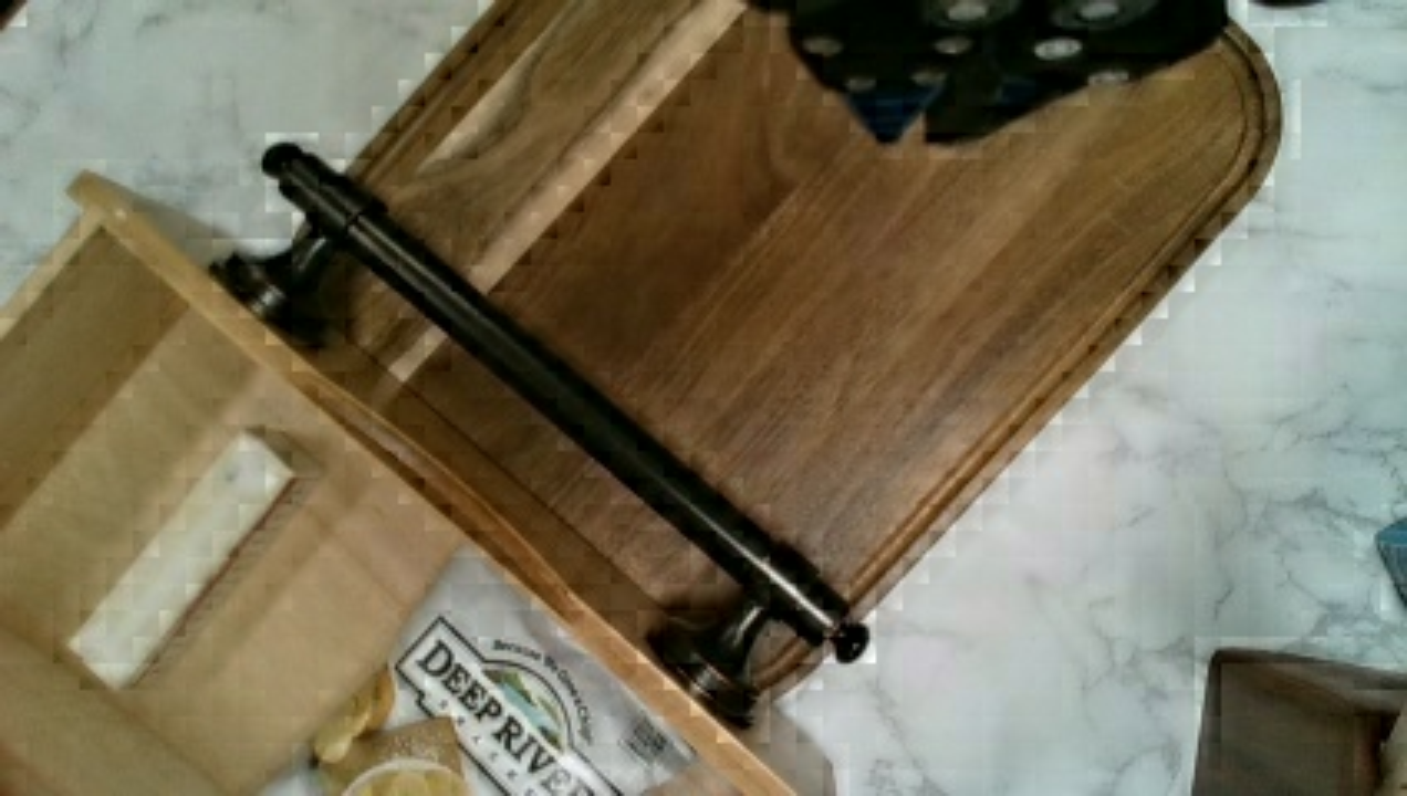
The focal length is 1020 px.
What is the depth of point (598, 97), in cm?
47.3
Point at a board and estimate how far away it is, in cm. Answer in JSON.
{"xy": [864, 300], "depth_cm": 45.2}
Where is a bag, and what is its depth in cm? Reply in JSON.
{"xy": [506, 714], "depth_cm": 41.2}
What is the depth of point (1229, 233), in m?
0.46
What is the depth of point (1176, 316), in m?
0.46
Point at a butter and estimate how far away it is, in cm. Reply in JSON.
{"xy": [180, 558], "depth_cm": 42.7}
